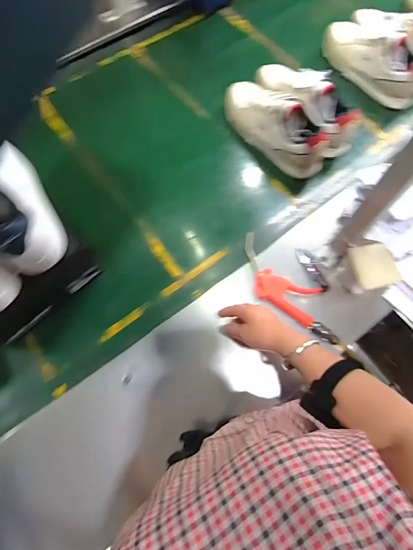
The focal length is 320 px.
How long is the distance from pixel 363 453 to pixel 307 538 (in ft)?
0.271

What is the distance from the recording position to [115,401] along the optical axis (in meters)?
0.564

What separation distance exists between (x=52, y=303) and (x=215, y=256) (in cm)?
33.4

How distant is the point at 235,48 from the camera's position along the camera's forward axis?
0.882m

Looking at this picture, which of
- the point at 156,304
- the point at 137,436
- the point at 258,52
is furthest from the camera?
the point at 258,52

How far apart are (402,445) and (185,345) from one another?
37.2 centimetres

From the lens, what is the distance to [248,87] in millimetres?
729

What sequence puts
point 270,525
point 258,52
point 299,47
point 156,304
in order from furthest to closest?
point 299,47
point 258,52
point 156,304
point 270,525

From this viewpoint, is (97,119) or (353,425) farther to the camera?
(97,119)

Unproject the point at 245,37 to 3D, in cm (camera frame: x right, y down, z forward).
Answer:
(11.0, -66.7, 87.6)

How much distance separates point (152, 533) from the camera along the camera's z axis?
9.27 inches

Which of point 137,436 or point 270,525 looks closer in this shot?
point 270,525

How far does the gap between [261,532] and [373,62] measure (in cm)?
91.7

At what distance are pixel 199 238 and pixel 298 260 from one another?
0.807ft

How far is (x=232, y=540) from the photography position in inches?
8.47

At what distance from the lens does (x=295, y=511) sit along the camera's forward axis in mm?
211

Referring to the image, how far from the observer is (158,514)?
25.2 centimetres

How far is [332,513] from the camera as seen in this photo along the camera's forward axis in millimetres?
203

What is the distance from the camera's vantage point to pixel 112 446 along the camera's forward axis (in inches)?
21.54

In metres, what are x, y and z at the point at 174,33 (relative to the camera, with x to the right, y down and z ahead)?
(-0.092, -0.697, 0.907)

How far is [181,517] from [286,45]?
1.256 meters

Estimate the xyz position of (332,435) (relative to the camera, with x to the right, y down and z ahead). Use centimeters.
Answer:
(11.1, 14.1, 28.2)
